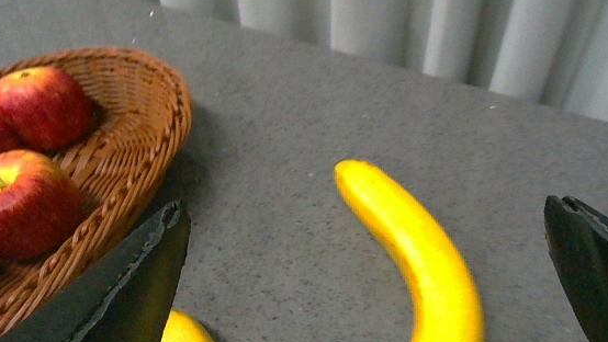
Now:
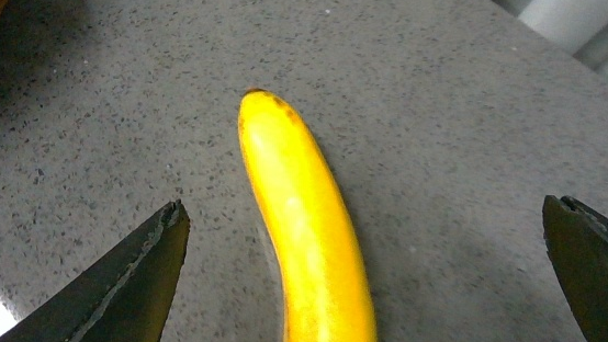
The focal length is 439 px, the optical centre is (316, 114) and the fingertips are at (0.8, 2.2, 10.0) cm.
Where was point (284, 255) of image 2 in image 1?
[392, 247]
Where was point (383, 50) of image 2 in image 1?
[408, 128]
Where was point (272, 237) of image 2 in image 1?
[381, 240]
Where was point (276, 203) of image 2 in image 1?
[378, 211]
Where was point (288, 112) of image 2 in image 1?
[366, 164]
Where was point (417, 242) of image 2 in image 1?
[475, 229]
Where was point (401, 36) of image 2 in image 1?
[416, 118]
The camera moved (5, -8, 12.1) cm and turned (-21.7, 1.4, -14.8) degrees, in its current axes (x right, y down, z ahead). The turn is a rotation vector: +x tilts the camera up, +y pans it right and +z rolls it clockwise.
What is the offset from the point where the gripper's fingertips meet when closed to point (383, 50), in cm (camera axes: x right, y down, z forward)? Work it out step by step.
Match in image 1: (408, 128)
Lens distortion: small
Corrected for the turn = (408, 128) rotated by (21.7, -1.4, 14.8) degrees = (417, -19)
Parallax in y = -19 - 50 = -69 px
Pixels from centre = -19 - 114 = -133 px
Depth = (focal length × move down - pixels from centre × move ahead) / parallax = (439 × (-8) - (-133) × 12.1) / (-69) = (-3512 - (-1609.3)) / (-69) = -1902.7 / (-69) = 27.6 cm
Right of the camera = (x - centre x) × depth / focal length = (383 - 316) × 27.6 / 439 = 4.2 cm
Down from the camera = (y - centre y) × depth / focal length = (50 - 114) × 27.6 / 439 = -4.0 cm
From the fingertips = (right, down, depth) - fingertips = (4.2, -4.0, 27.6) - (0.8, 2.2, 10.0) = (3.4, -6.2, 17.6) cm
If I closed now, would that point be between the fingertips? no
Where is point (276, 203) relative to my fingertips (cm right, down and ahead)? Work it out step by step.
Match in image 1: (378, 211)
Lens distortion: small
Corrected for the turn = (378, 211) rotated by (21.7, -1.4, 14.8) degrees = (361, 55)
Parallax in y = 55 - 203 = -148 px
Pixels from centre = 55 - 114 = -59 px
Depth = (focal length × move down - pixels from centre × move ahead) / parallax = (439 × (-8) - (-59) × 12.1) / (-148) = (-3512 - (-713.9)) / (-148) = -2798.1 / (-148) = 18.9 cm
Right of the camera = (x - centre x) × depth / focal length = (276 - 316) × 18.9 / 439 = -1.7 cm
Down from the camera = (y - centre y) × depth / focal length = (203 - 114) × 18.9 / 439 = 3.8 cm
From the fingertips = (right, down, depth) - fingertips = (-1.7, 3.8, 18.9) - (0.8, 2.2, 10.0) = (-2.5, 1.6, 8.9) cm
If I closed now, would that point be between the fingertips? no
